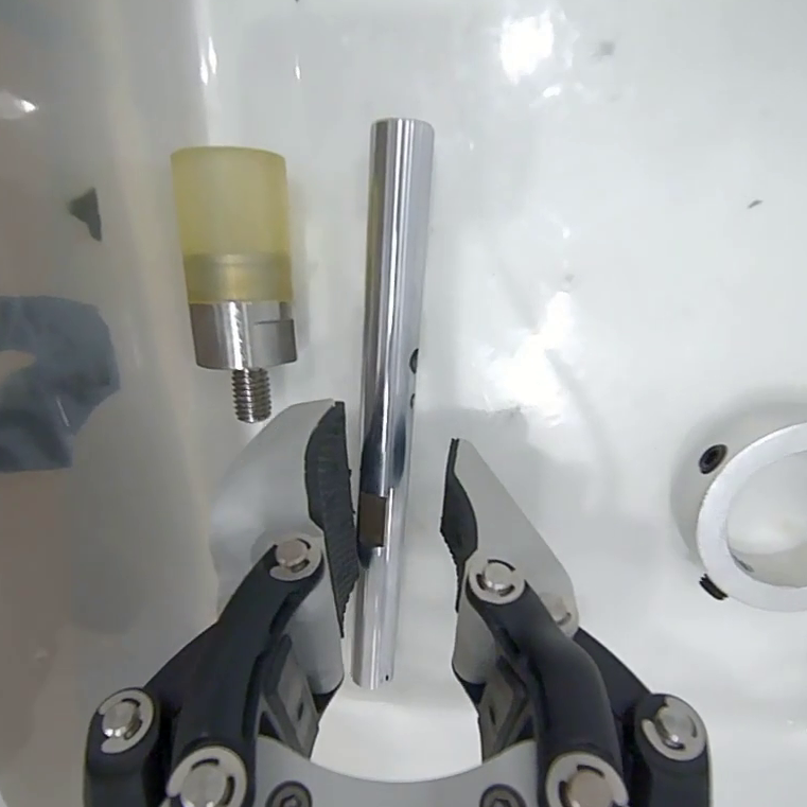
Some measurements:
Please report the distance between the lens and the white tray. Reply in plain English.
I'd say 0.110 metres.
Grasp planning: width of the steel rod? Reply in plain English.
It measures about 0.013 metres.
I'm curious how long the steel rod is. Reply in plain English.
Around 0.153 metres long.
